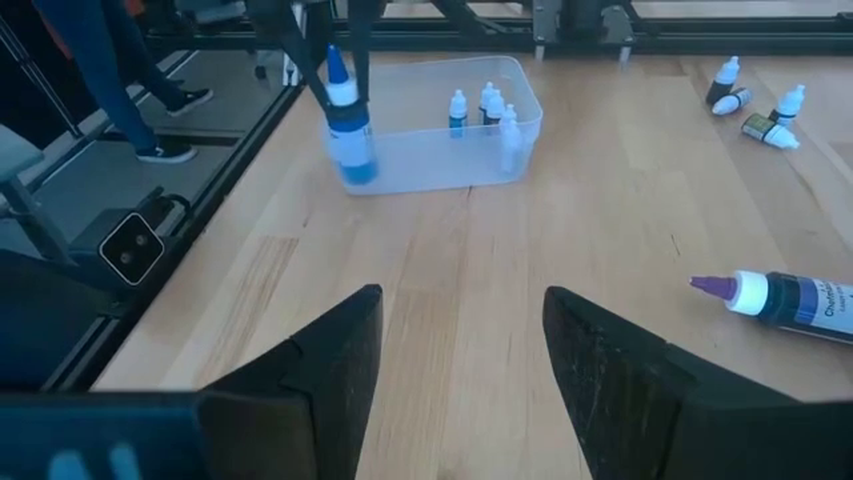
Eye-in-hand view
(1) Which way, rightward or leftward in the camera's view, must the purple bottle near (785, 296) be slid to knock into the held bottle near (347, 124)?
Solution: leftward
(2) If this photo were rotated 180 degrees, would the held bottle near (347, 124) end up to the left or right of the purple bottle near (785, 296)?
Solution: right
(3) If the photo were flipped upside down, which of the held bottle near (347, 124) or the purple bottle near (785, 296) would end up nearer the bottom edge?
Solution: the held bottle
